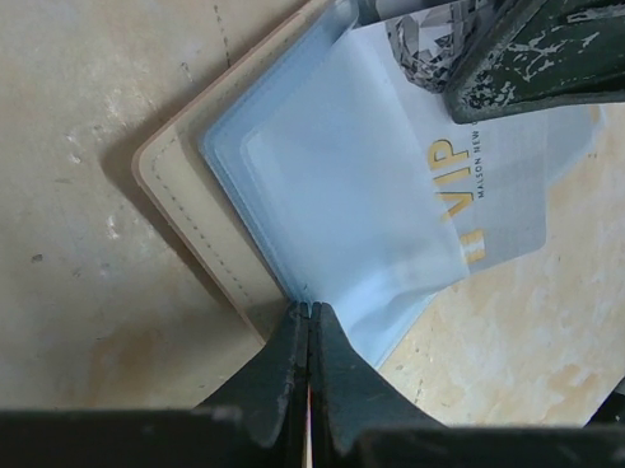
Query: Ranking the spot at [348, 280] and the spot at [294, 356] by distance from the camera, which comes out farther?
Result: Probably the spot at [348, 280].
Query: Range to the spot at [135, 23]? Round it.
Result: The camera is 12 cm from the spot at [135, 23].
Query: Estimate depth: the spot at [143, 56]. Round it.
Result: Maybe 12 cm.
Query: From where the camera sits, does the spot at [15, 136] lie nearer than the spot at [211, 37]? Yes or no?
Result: Yes
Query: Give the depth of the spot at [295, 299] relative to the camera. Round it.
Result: The camera is 15 cm from the spot at [295, 299].
